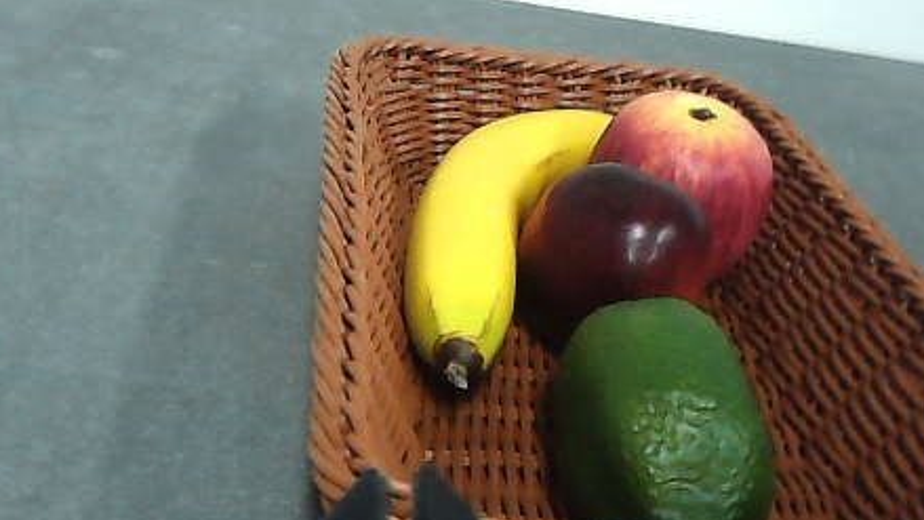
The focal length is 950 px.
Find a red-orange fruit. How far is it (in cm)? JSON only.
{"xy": [691, 154], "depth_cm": 34.5}
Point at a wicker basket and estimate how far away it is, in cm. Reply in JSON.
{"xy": [891, 390], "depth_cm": 29.4}
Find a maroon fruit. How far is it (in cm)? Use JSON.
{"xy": [611, 238], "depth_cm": 30.8}
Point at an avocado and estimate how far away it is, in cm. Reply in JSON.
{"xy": [664, 424], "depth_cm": 24.1}
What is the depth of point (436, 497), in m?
0.11
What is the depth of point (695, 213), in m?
0.32
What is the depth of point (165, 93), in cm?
49.7
